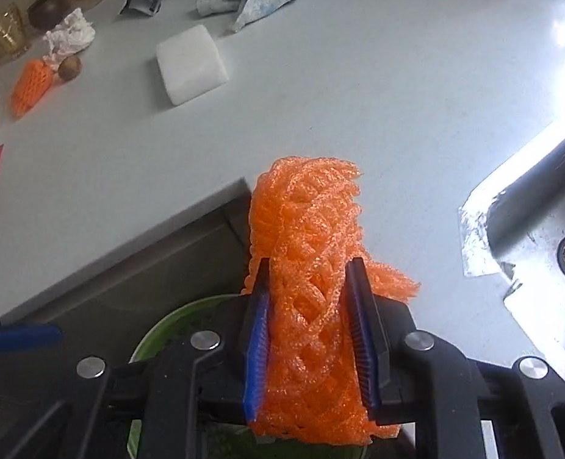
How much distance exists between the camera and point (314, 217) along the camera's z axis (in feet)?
0.358

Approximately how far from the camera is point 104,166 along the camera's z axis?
31.6 cm

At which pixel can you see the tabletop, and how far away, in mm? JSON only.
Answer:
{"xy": [372, 67], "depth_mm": 309}

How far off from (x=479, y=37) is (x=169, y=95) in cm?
31.4

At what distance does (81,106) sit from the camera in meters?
0.373

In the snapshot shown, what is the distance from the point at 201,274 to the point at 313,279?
0.969ft

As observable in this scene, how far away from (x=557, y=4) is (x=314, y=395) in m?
0.515

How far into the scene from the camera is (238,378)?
2.97 inches

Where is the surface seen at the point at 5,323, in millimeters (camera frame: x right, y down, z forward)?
(-253, 96, 269)

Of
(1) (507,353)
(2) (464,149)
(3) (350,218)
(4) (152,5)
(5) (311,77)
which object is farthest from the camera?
(4) (152,5)

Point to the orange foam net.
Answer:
(304, 256)

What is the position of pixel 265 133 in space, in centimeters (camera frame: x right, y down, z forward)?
(-1.4, -7.6, 29.5)

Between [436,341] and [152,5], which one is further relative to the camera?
[152,5]

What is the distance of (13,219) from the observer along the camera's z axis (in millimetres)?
313

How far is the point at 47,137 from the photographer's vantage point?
1.183 ft

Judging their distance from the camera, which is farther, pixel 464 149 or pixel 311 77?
pixel 311 77

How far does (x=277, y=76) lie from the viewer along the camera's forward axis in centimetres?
32.5

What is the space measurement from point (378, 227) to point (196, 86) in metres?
0.211

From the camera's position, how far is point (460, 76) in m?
0.285
